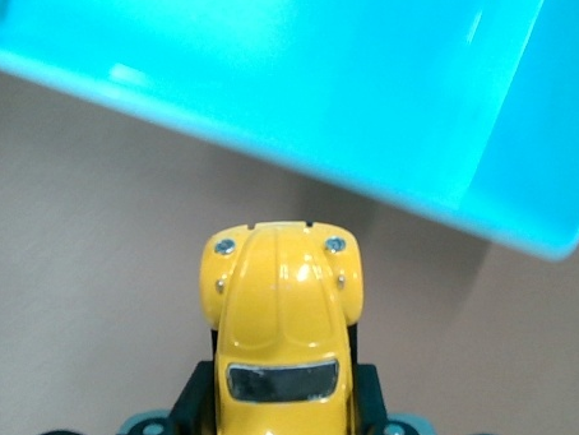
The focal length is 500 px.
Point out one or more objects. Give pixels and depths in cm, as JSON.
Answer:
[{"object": "bin", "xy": [293, 44], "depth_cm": 29.7}]

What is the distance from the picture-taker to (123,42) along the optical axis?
0.280m

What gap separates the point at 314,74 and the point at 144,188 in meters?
0.124

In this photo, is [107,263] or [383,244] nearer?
[107,263]

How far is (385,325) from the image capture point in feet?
1.160

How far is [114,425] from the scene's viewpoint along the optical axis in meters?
0.331

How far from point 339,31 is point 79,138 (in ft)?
0.544

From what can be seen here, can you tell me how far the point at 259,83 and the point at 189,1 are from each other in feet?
0.195

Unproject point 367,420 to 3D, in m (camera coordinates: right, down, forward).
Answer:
(0.020, 0.051, 0.123)

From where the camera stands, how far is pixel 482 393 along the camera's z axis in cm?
38.5

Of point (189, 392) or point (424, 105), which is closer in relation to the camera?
point (189, 392)

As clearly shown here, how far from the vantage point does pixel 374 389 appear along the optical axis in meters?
0.139

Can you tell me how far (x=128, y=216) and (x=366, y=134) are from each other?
0.157 meters

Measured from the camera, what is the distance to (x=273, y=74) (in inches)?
11.76

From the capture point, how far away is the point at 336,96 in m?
0.309

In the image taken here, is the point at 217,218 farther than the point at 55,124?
Yes

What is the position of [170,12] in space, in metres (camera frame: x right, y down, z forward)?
(-0.067, -0.116, 0.281)

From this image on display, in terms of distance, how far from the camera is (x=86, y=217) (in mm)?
298
